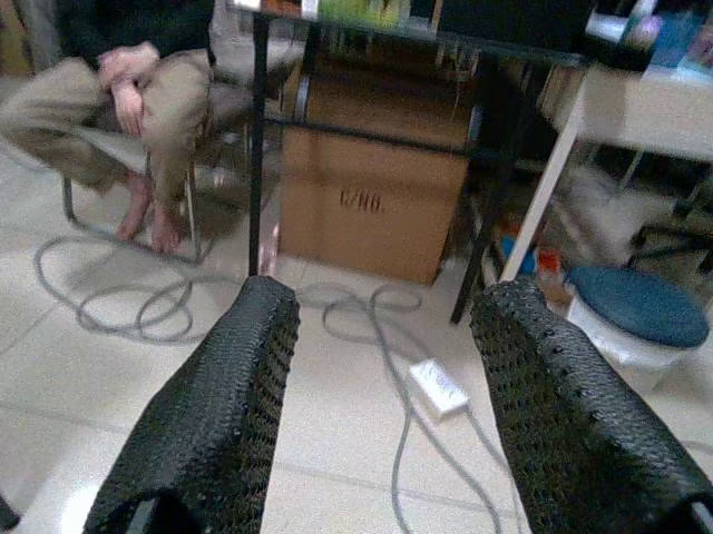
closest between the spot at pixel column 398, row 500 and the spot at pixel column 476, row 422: The spot at pixel column 398, row 500
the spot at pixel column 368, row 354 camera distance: 110.7cm
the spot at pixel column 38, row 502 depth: 74.6cm
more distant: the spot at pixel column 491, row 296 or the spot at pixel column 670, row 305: The spot at pixel column 670, row 305
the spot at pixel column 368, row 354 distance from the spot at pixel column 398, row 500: 34.9cm
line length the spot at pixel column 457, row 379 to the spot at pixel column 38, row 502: 84.6cm
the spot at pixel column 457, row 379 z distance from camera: 107.9cm
